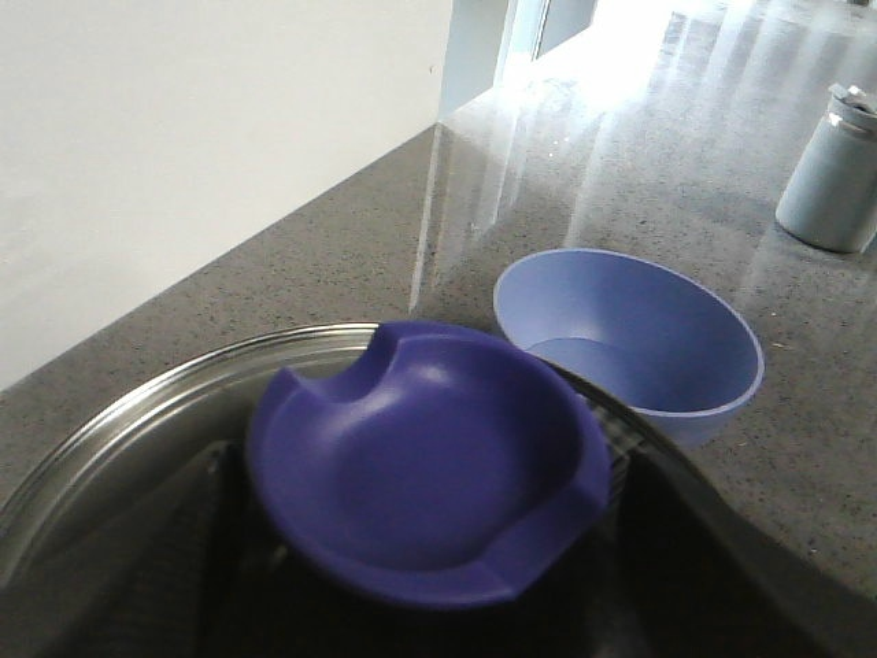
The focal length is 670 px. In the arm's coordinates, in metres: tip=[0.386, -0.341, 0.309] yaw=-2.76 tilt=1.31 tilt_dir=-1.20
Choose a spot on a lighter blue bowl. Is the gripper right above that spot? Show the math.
Lighter blue bowl: pixel (610, 315)
Where the gripper would land: (435, 504)
Error right in the picture ~ 0.132 m
Error up in the picture ~ 0.282 m
Picture right, in the arm's axes = (cos(yaw), sin(yaw)) = (cos(-2.76), sin(-2.76)) = (-0.928, -0.372)
Picture up, in the arm's axes = (-sin(yaw), cos(yaw)) = (0.372, -0.928)
Move = error right * picture right + error up * picture up = 0.132 * (-0.928, -0.372) + 0.282 * (0.372, -0.928) = (-0.018, -0.311) m
Goal = tip + move = (0.386, -0.341) + (-0.018, -0.311) = (0.368, -0.652) m
Length of the move = sqrt((-0.018)**2 + (-0.311)**2) = 0.312 m
Lined up (within 0.02 m)? 0.312 >= 0.02, so no
